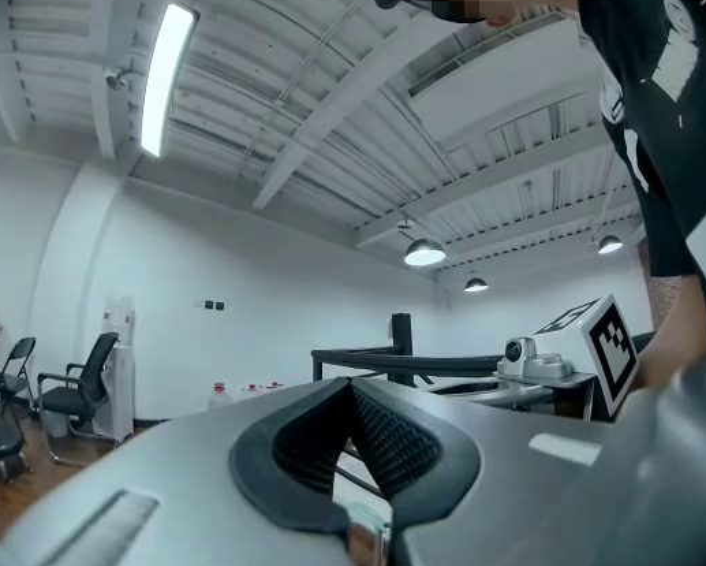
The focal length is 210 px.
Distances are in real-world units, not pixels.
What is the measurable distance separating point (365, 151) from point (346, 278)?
1.953 meters

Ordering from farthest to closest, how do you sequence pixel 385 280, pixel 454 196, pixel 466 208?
pixel 385 280 > pixel 466 208 > pixel 454 196

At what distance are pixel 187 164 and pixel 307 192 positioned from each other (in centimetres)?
158.7

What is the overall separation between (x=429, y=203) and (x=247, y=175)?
2389 millimetres

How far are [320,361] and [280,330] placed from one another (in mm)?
1364

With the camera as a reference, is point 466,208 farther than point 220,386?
Yes

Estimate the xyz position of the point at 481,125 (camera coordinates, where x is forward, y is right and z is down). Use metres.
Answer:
(1.313, 1.087, -1.315)

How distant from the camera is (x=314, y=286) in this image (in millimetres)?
2937

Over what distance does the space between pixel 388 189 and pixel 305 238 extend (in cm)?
138.1

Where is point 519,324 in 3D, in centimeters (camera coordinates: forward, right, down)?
(417.1, 401.2, 100.9)

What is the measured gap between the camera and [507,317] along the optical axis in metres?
4.434

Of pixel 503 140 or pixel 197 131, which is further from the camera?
pixel 503 140

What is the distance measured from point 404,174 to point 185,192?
2.620m

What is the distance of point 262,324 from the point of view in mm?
2317

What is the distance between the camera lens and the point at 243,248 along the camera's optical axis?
2.316 m

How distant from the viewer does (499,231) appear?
348.1cm

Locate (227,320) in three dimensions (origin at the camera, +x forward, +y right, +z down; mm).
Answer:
(2045, -1390, 422)

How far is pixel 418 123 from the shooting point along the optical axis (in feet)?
5.358

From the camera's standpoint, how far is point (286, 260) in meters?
2.691

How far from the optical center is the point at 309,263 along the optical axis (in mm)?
2948

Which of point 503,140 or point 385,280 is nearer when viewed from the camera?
point 503,140

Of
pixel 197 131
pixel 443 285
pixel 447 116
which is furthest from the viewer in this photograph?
pixel 443 285

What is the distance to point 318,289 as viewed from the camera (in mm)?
2981
